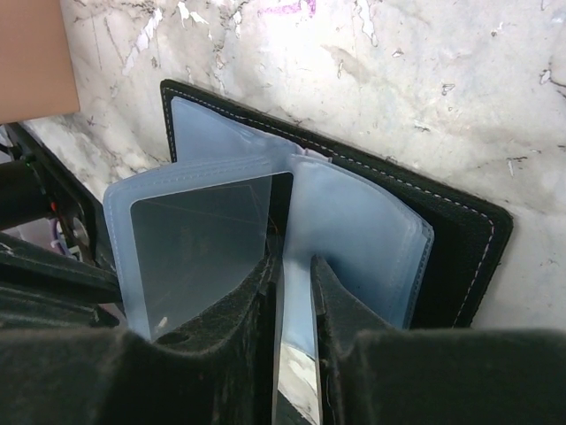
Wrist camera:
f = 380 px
[request] Which sits in front relative to the camera, the spot at column 61, row 192 or the spot at column 205, row 150?
1) the spot at column 61, row 192
2) the spot at column 205, row 150
[reply] 2) the spot at column 205, row 150
[request] Check whether the distance from the camera to the spot at column 278, row 223 exceeds 3 inches.
1) Yes
2) No
[reply] 1) Yes
[request] Guess how far the spot at column 301, row 124 is from the lens.
1) 8.8 inches
2) 5.4 inches
[reply] 2) 5.4 inches
